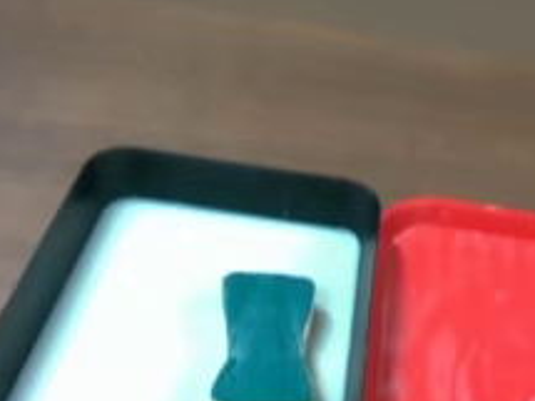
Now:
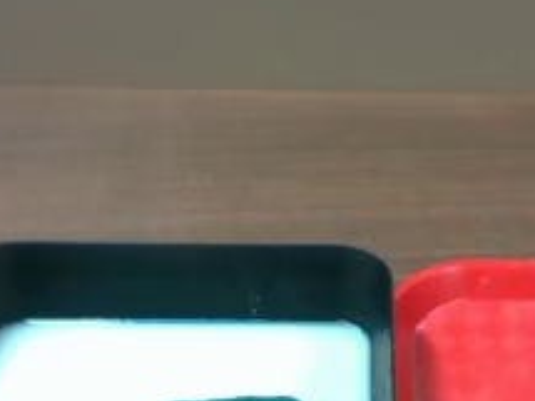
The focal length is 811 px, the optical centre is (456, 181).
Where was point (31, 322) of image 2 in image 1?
[136, 198]
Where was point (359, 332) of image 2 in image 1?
[355, 238]
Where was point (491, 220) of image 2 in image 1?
[458, 165]
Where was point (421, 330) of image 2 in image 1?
[396, 242]
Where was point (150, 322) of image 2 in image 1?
[214, 211]
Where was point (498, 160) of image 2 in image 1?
[473, 115]
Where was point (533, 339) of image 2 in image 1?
[470, 260]
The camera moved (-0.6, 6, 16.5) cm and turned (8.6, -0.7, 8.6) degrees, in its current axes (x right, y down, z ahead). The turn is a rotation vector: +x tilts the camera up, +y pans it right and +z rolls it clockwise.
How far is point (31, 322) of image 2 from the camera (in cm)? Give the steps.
In image 1: (136, 198)
Lens distortion: small
With the camera's turn undone = (136, 198) rotated by (-8.6, 0.7, -8.6) degrees = (157, 368)
Disparity in x = 157 - 31 = 126 px
Pixels from centre = 157 - 456 = -299 px
Depth = (focal length × move right - pixels from centre × move ahead) / disparity = (811 × (-0.6) - (-299) × 16.5) / 126 = (-486.6 - (-4933.5)) / 126 = 4446.9 / 126 = 35.3 cm
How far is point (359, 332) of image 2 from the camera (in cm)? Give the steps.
In image 1: (355, 238)
Lens distortion: small
With the camera's turn undone = (355, 238) rotated by (-8.6, 0.7, -8.6) degrees = (382, 376)
Disparity in y = 376 - 332 = 44 px
Pixels from centre = 376 - 181 = 195 px
Depth = (focal length × move down - pixels from centre × move ahead) / disparity = (811 × 6 - 195 × 16.5) / 44 = (4866 - 3217.5) / 44 = 1648.5 / 44 = 37.5 cm
